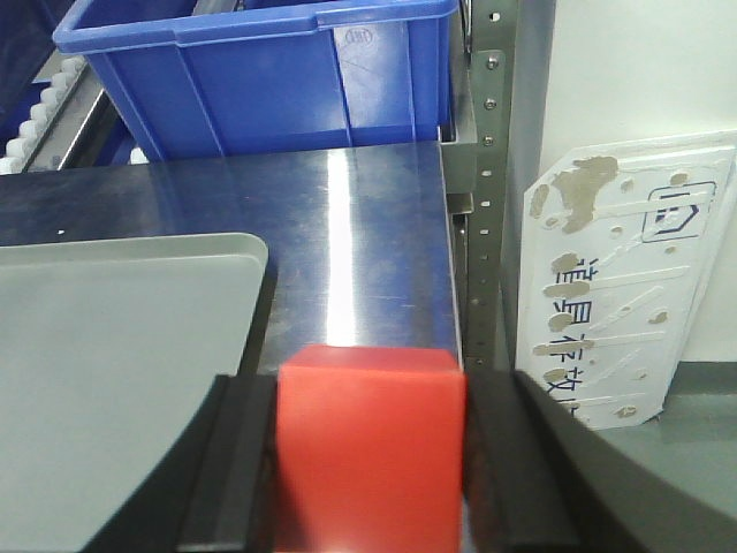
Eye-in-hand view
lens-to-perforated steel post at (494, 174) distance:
77.6 cm.
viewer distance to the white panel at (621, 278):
95.1 cm.
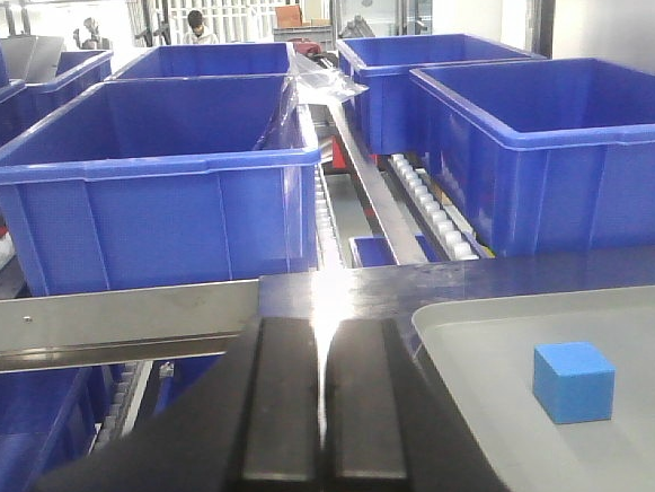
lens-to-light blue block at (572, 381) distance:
29.7 cm.
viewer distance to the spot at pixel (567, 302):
49.7 cm.
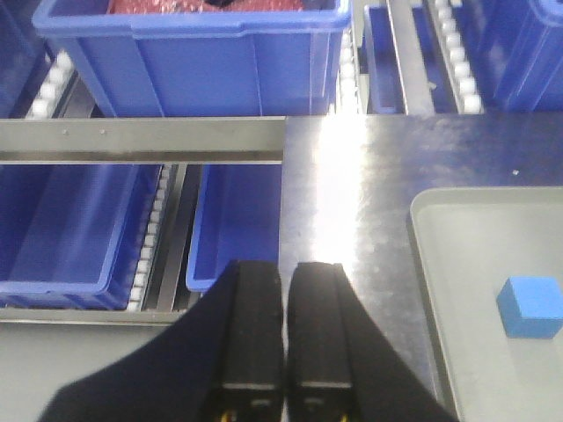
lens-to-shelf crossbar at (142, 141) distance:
65.1 cm.
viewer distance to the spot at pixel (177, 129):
62.2 cm.
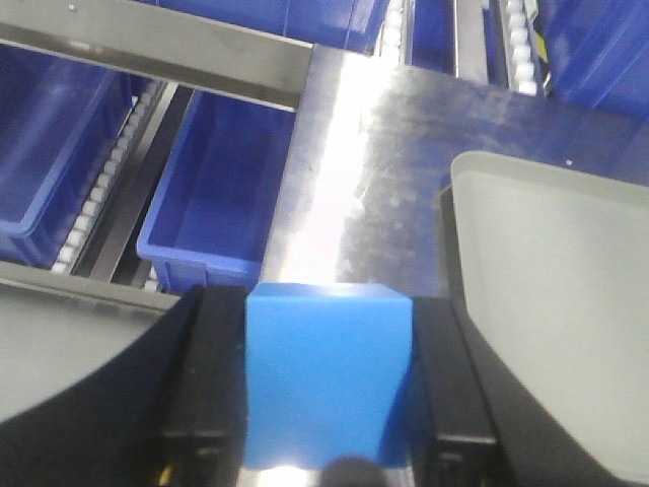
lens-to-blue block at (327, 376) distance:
9.9 cm.
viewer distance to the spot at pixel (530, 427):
7.3 cm.
